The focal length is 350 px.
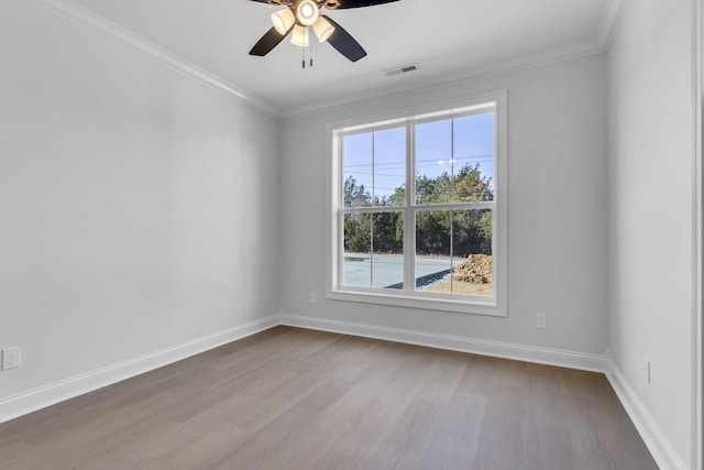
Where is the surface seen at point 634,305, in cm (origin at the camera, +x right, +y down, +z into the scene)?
(177, 44, 221)

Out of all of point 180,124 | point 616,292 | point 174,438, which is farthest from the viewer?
point 180,124

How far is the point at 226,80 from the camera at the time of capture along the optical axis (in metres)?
3.60

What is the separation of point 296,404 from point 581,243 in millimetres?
2577

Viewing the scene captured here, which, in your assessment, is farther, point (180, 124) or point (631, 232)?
point (180, 124)

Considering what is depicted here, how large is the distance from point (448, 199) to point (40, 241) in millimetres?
3300

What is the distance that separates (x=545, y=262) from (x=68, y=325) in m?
3.70

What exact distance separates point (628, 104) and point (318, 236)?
305 centimetres

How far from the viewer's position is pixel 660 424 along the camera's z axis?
5.84ft

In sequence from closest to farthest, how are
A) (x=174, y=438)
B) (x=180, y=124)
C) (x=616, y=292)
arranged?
(x=174, y=438) → (x=616, y=292) → (x=180, y=124)

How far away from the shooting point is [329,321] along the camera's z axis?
412cm

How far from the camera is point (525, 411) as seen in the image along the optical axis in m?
2.25

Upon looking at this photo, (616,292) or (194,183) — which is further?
(194,183)

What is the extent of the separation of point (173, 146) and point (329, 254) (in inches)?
76.8

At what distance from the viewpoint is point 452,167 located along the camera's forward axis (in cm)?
358

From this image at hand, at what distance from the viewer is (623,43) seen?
2.42 meters

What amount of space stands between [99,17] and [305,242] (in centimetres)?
273

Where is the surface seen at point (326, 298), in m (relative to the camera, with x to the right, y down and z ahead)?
(-0.31, 0.75, 4.16)

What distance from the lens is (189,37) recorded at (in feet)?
9.25

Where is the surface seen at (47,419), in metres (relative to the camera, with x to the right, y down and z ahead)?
(-1.84, 1.12, 2.13)

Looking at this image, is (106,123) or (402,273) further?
(402,273)

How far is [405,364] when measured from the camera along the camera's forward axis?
3.05 m

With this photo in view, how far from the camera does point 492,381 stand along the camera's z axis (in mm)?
2699
